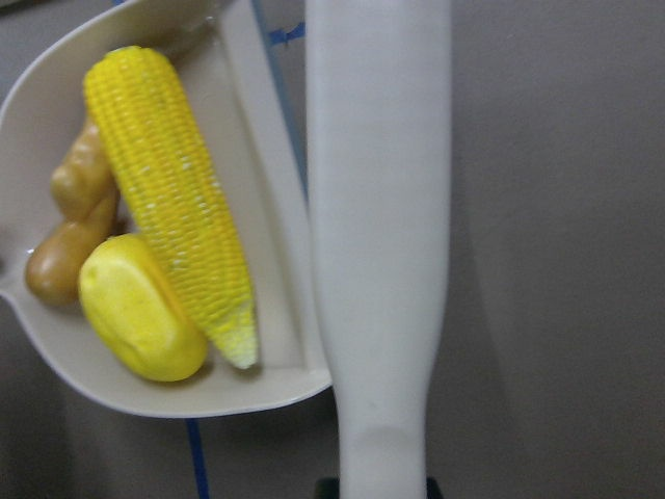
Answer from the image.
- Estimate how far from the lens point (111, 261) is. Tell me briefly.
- 0.274 m.
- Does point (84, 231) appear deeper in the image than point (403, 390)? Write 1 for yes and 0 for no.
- 1
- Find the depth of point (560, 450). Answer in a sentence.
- I'd estimate 0.317 m.
